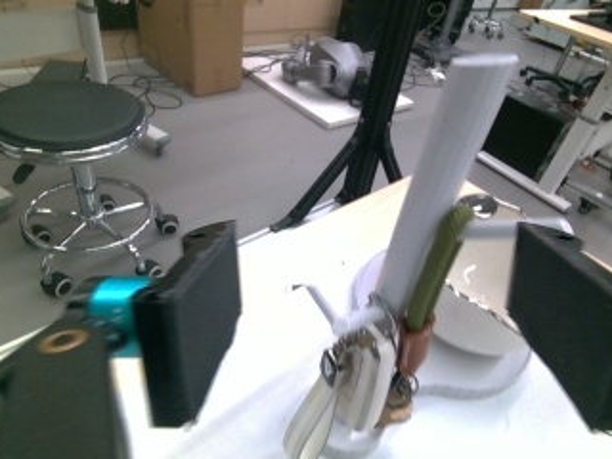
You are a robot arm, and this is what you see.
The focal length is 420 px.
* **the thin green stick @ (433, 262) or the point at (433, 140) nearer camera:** the point at (433, 140)
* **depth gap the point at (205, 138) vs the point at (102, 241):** 58 centimeters
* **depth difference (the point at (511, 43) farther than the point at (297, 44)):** 114 centimeters
